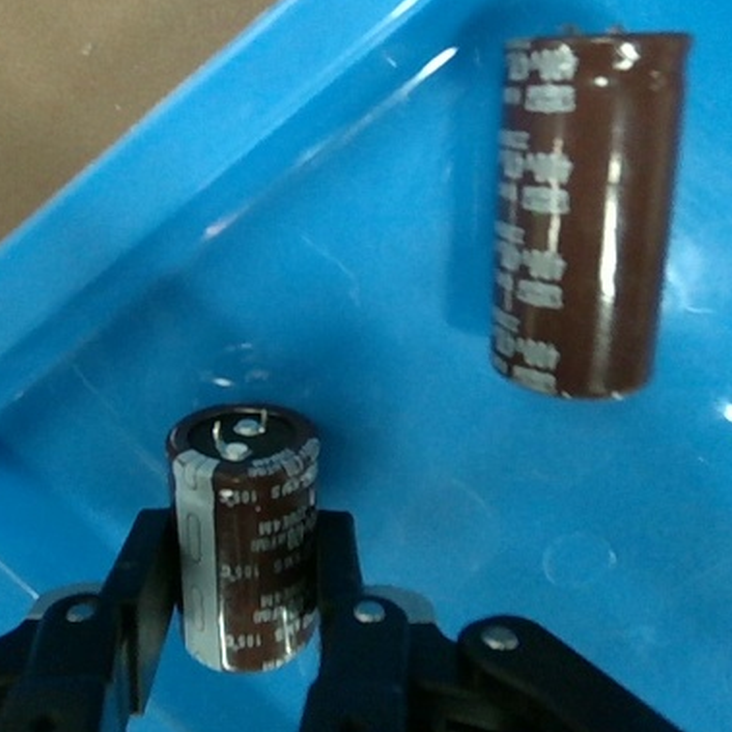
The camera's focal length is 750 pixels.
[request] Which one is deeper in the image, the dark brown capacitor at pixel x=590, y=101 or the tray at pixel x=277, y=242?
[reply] The farther one is the tray.
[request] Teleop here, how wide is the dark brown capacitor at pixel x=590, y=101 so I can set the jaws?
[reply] I'd put it at 28 mm.
